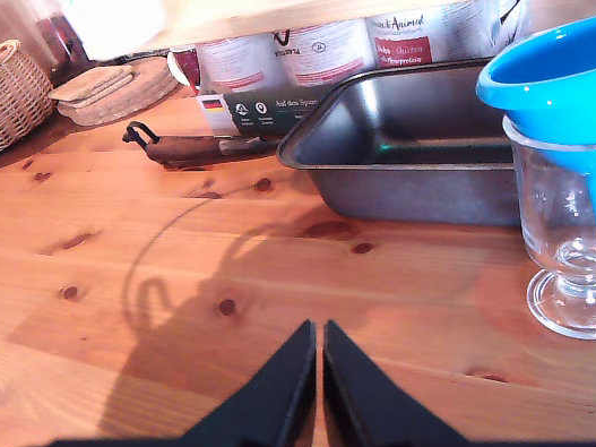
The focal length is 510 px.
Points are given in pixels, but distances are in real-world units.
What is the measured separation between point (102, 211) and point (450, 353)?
1.331ft

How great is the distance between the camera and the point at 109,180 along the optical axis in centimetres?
61.0

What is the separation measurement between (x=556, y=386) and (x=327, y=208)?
8.79 inches

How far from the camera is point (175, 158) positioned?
57.3cm

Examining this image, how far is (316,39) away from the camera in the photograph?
0.46 meters

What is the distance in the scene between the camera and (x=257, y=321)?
0.34 metres

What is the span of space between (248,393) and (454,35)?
0.40 m

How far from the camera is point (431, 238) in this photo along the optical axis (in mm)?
353

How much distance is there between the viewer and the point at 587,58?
0.22 m

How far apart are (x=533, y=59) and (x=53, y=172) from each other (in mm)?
625

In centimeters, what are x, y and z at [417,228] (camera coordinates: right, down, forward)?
(8.6, 0.3, 36.5)

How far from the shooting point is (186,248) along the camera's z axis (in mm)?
440

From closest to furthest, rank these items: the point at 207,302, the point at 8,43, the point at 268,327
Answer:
the point at 268,327 → the point at 207,302 → the point at 8,43

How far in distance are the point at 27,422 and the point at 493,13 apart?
475 millimetres

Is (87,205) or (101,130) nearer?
(87,205)

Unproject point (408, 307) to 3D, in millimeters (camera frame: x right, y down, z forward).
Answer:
(67, 51, 310)

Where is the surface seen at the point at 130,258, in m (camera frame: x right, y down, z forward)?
(-0.146, 0.031, 0.454)

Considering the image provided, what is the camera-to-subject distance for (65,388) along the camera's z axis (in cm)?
34.7

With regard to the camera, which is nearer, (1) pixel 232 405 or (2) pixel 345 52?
(1) pixel 232 405

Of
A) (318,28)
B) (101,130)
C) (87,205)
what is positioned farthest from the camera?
(101,130)

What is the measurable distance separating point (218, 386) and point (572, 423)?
18.7cm

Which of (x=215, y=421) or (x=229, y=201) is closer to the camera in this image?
(x=215, y=421)

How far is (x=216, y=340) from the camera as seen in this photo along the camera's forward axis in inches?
13.35
